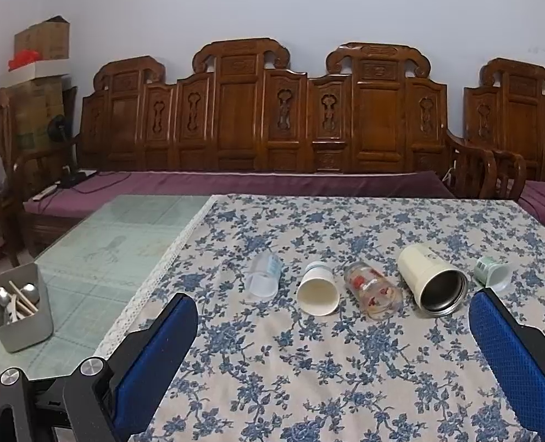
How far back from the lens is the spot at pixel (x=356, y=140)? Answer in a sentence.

Relative to the camera, the spot at pixel (x=356, y=140) sits at a depth of 1567 mm.

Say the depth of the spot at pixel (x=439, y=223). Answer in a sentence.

The spot at pixel (x=439, y=223) lies at roughly 806 mm from the camera.

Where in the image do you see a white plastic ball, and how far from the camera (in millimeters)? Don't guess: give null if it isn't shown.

null

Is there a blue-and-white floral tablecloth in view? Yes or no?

yes

